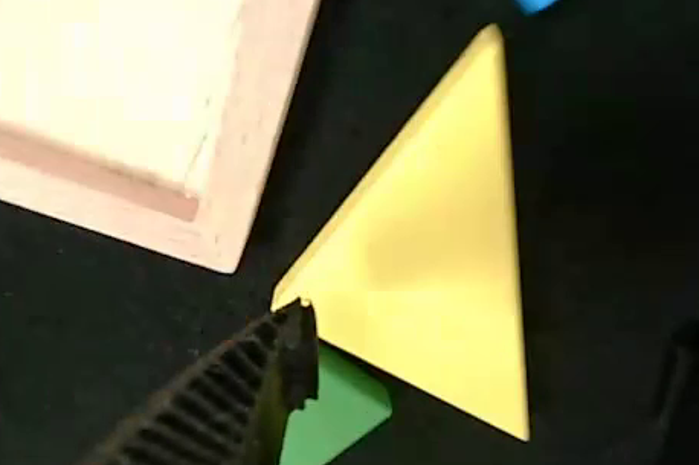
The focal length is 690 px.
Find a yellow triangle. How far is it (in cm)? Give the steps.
Pixel: (438, 273)
Opposite edges: (310, 244), (517, 232)
Size in the image = sqrt((517 - 310)**2 + (244 - 232)**2) = 207 px
Real size ~ 4.2 cm
Distance = focal length * real size / size in the image = 690 * 4.2 / 207 = 14.0 cm
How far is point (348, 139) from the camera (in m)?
0.133
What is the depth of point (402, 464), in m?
0.190
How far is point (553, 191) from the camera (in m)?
0.134
